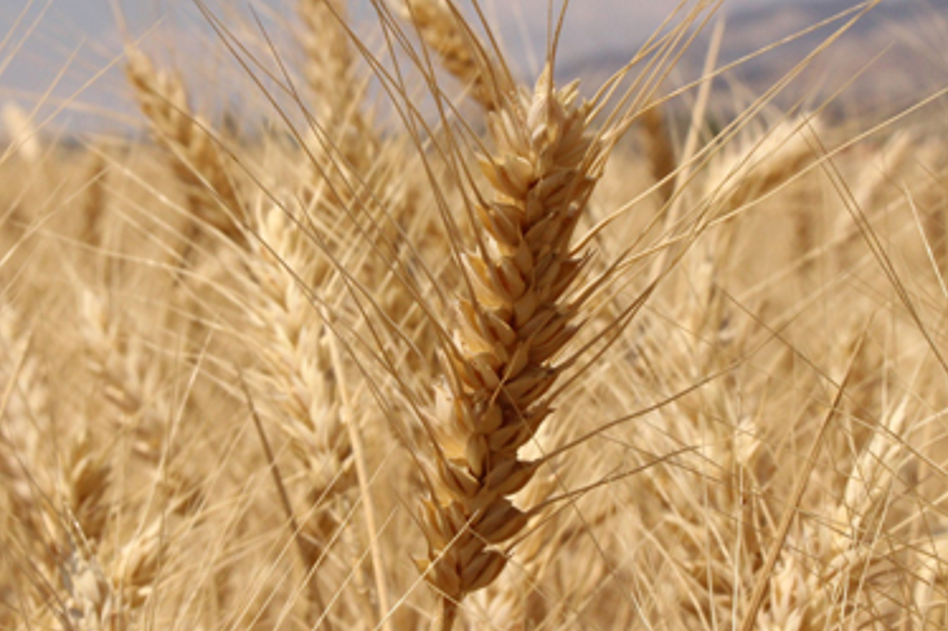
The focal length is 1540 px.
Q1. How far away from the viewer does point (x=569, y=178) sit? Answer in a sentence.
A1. The camera sees point (x=569, y=178) at a depth of 11 in.

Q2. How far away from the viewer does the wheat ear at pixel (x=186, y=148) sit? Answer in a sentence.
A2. The camera sees the wheat ear at pixel (x=186, y=148) at a depth of 20 in.

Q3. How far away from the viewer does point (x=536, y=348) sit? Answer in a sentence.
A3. The camera sees point (x=536, y=348) at a depth of 11 in.

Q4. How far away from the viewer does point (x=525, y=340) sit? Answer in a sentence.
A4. The camera sees point (x=525, y=340) at a depth of 11 in.

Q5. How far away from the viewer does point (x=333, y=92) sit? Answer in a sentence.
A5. The camera sees point (x=333, y=92) at a depth of 20 in.

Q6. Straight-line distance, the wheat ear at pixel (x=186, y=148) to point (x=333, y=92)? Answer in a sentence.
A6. Point (x=333, y=92) lies at a distance from the wheat ear at pixel (x=186, y=148) of about 2 in.

